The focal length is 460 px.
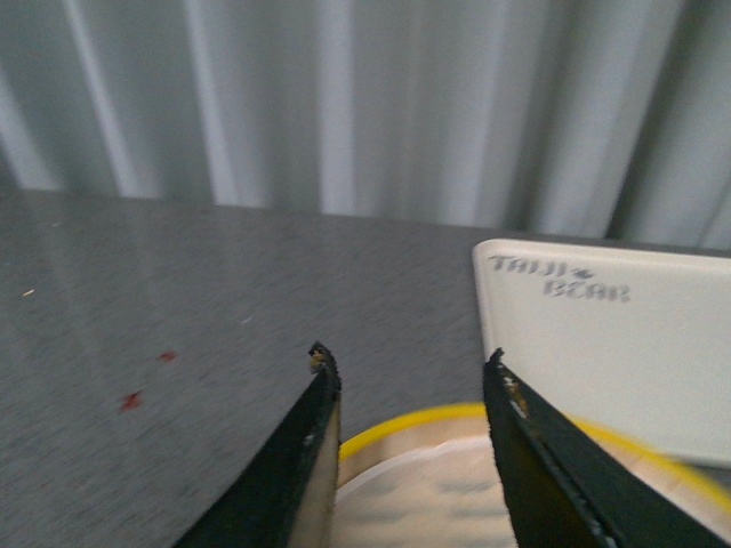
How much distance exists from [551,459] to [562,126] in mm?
512

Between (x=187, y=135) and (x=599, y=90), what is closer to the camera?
(x=599, y=90)

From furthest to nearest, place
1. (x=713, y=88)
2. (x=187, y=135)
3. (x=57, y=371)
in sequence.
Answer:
1. (x=187, y=135)
2. (x=713, y=88)
3. (x=57, y=371)

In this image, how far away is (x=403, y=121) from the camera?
526mm

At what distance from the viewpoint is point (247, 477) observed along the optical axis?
6.6 cm

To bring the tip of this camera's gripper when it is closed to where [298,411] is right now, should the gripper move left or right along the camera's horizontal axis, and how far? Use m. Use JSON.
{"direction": "left", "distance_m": 0.021}

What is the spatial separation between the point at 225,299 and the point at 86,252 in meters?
0.192

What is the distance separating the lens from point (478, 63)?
1.558 feet

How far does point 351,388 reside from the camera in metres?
0.328

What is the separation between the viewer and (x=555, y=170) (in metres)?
0.527

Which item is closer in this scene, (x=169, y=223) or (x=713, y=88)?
(x=713, y=88)

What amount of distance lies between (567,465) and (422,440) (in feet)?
0.591

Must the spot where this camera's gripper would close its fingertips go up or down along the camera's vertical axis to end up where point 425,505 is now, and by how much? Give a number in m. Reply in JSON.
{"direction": "down", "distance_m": 0.089}

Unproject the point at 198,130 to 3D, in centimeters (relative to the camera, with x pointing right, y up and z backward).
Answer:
(-20.6, 18.6, -56.0)

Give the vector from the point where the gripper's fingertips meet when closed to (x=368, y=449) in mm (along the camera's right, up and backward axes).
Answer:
(-7, -64, -128)

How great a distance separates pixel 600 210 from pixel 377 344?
354 millimetres

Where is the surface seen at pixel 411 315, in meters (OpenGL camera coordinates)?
(0.042, -0.031, -0.410)

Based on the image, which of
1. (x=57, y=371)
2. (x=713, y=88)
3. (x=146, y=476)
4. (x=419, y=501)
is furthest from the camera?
(x=713, y=88)

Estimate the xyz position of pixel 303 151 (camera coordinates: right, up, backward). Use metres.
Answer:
(-0.076, 0.160, -0.561)

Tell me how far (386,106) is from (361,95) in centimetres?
3.1

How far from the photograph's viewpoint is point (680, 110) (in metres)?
0.474

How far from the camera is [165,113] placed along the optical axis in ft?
1.841

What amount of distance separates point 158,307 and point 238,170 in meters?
0.243

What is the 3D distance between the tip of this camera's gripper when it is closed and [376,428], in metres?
0.140

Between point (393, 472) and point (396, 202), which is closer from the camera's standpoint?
point (393, 472)

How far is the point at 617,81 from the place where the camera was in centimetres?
46.0

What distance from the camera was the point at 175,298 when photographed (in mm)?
424
